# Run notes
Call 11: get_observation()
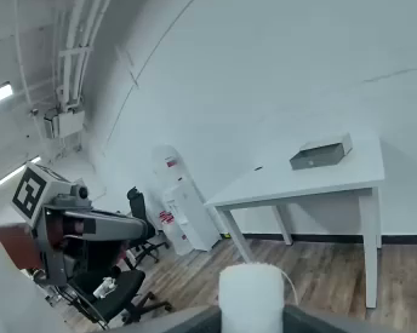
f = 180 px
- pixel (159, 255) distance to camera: 2.66 meters
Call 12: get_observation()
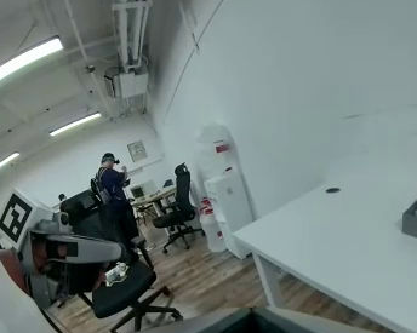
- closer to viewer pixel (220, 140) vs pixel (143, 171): pixel (220, 140)
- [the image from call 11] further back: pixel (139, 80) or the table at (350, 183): pixel (139, 80)
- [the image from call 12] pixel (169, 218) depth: 2.55 meters
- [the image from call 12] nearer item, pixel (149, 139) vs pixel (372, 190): pixel (372, 190)
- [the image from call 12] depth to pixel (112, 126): 5.30 meters
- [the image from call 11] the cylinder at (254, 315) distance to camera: 0.07 meters
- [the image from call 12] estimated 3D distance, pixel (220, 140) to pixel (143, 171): 4.17 meters
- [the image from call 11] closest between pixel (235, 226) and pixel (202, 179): pixel (235, 226)
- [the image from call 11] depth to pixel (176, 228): 2.23 meters
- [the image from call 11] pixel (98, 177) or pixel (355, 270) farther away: pixel (98, 177)
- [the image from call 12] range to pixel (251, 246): 0.51 meters
